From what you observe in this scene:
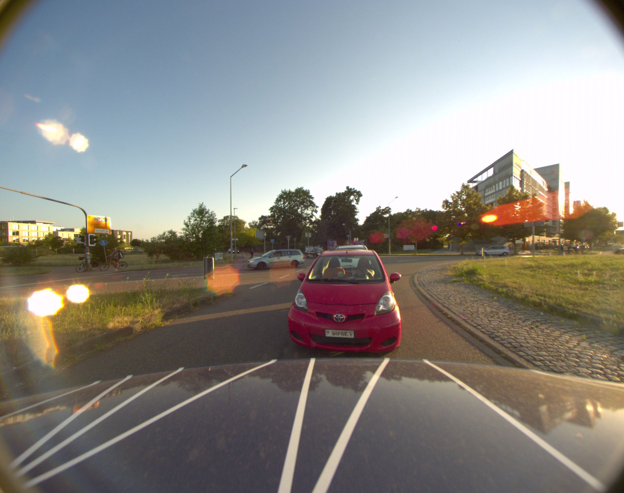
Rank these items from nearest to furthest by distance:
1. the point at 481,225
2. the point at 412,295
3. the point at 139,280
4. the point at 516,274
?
the point at 412,295, the point at 516,274, the point at 139,280, the point at 481,225

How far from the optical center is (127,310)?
5323 millimetres

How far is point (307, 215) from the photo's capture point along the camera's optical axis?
7065 cm

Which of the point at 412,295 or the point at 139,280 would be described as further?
the point at 139,280

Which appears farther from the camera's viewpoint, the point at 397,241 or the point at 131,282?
the point at 397,241

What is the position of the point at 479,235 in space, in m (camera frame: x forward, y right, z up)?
(38.67, 29.31, 2.33)

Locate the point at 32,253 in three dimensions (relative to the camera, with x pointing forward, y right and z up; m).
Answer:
(25.02, -32.02, -0.53)

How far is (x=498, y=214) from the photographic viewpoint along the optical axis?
1573 inches

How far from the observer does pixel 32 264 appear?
24.1 meters

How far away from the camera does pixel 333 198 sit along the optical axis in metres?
54.4

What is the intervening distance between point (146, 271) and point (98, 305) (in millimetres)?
14896

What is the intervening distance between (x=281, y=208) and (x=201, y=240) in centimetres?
3755

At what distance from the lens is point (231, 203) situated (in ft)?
78.5

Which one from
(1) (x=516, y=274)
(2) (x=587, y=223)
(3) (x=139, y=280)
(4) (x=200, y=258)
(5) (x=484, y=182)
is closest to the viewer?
(1) (x=516, y=274)

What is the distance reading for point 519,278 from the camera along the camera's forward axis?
8.19 m

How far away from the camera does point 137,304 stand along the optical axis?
5738mm

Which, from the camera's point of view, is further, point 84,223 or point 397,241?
point 397,241

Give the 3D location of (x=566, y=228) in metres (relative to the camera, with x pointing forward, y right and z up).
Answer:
(51.45, 59.56, 4.77)

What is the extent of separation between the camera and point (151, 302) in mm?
5686

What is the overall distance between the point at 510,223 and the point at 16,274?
62876 millimetres

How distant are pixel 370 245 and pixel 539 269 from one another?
46.5m

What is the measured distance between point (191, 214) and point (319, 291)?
1207 inches

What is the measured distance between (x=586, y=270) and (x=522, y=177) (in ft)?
277
